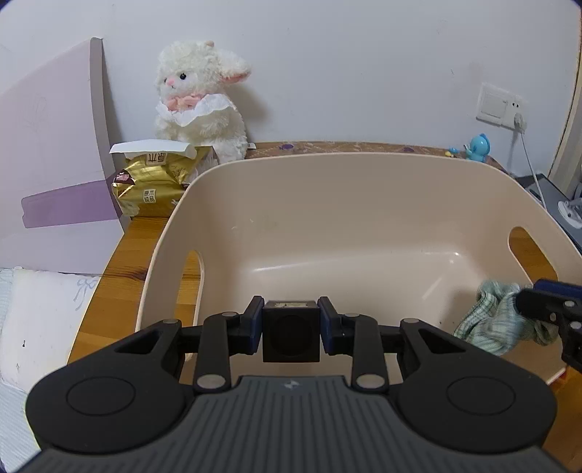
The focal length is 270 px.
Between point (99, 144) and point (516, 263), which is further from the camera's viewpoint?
point (99, 144)

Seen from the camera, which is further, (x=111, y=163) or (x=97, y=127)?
(x=111, y=163)

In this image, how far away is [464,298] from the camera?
240mm

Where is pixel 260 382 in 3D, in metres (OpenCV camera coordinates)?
(-0.008, 0.036, 0.060)

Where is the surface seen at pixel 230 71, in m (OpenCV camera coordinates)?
(-0.092, -0.252, 0.348)

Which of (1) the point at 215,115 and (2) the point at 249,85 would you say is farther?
(2) the point at 249,85

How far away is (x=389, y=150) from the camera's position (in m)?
0.502

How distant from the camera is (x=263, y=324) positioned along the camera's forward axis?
129 millimetres

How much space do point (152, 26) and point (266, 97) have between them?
27.4 cm

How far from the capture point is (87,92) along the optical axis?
1.129 feet

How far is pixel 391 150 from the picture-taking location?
50.2cm

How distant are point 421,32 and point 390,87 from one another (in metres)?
0.138

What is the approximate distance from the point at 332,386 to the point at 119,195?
38.0 centimetres

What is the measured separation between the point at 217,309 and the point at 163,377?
161 millimetres

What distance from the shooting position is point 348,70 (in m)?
0.426

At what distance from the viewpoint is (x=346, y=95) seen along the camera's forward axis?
18.18 inches

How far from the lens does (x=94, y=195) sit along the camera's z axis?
1.486 feet

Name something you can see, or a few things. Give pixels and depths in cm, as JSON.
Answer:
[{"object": "black cube", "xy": [290, 331], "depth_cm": 13.0}]
